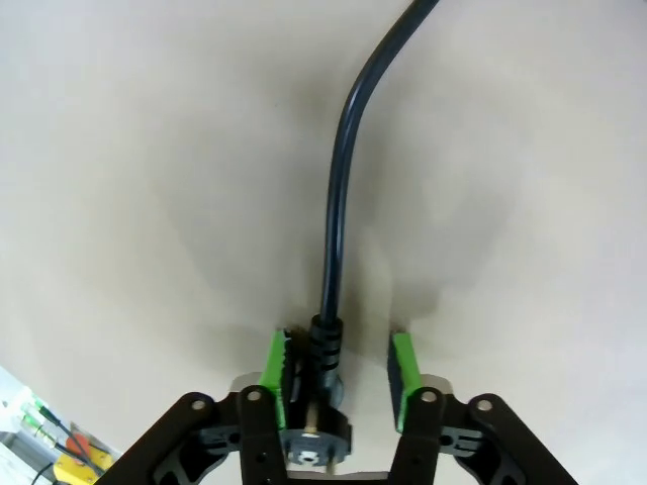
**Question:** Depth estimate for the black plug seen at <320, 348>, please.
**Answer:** 13.2 centimetres from the camera.

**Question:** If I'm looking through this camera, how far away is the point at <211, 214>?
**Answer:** I'd say 13.6 centimetres.

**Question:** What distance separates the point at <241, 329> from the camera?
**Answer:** The point at <241, 329> sits about 15.5 centimetres away.

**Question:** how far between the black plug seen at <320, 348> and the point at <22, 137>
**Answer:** Just about 17.1 centimetres.

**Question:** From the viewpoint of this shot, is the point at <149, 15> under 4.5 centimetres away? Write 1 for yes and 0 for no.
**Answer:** 0

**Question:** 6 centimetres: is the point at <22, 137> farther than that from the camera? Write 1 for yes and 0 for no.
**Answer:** 1

